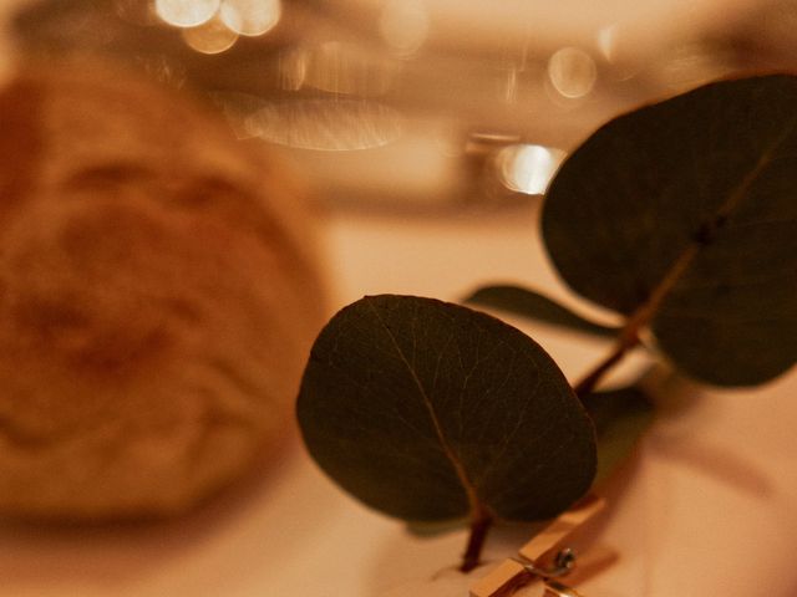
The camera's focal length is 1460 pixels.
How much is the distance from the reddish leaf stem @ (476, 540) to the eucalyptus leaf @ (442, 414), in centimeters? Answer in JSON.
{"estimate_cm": 3.2}
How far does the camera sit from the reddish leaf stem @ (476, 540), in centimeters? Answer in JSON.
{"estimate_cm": 22.1}
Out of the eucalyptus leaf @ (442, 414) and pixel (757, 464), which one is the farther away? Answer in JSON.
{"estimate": "pixel (757, 464)"}
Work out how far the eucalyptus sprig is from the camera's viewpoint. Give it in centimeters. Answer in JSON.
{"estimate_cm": 22.2}
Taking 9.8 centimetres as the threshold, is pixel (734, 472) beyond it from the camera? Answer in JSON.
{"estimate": true}
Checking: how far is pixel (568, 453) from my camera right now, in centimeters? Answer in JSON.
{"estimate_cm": 20.0}
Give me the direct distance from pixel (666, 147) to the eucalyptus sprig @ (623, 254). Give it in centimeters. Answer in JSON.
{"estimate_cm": 2.1}
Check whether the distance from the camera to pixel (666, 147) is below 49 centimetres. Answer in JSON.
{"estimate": true}
